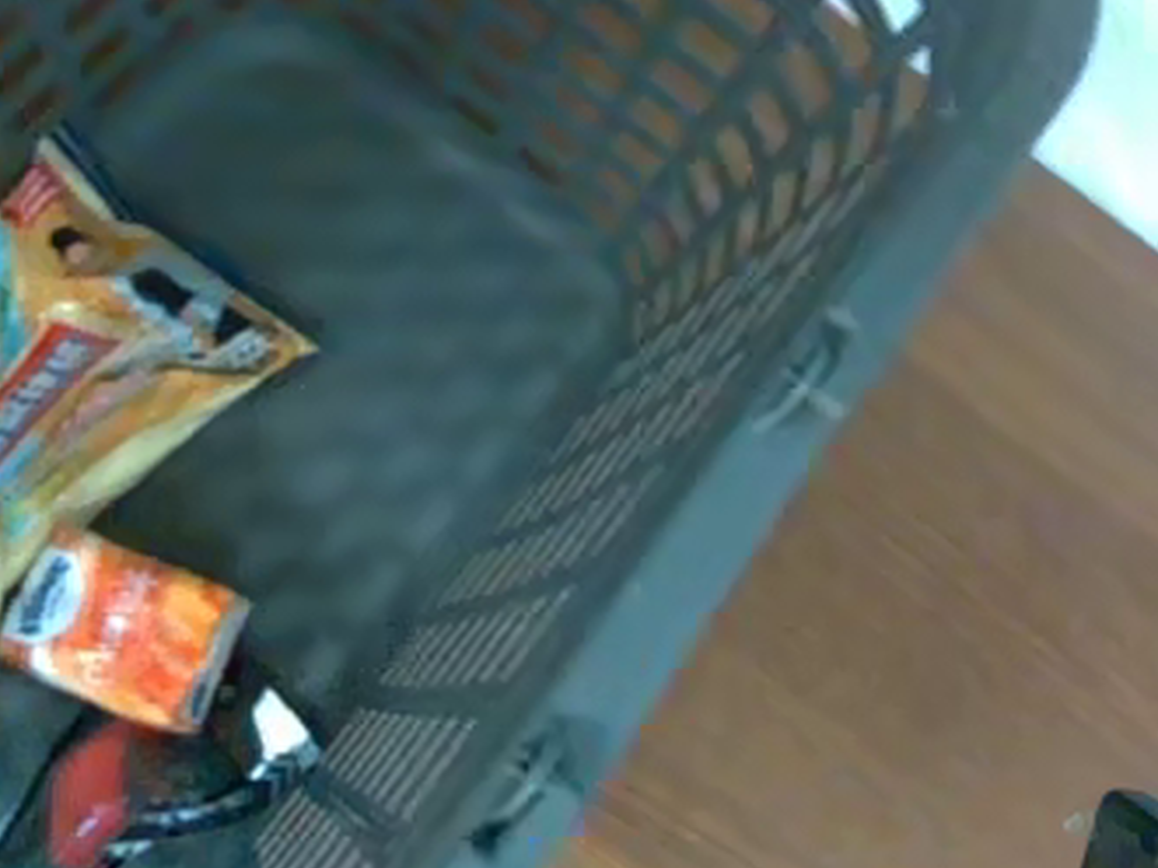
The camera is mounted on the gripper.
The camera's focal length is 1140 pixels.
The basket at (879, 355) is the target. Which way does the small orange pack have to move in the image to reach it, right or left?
right
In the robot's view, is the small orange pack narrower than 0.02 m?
no
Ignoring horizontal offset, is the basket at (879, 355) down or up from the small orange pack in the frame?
up
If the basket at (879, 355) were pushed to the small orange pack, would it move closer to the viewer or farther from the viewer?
farther
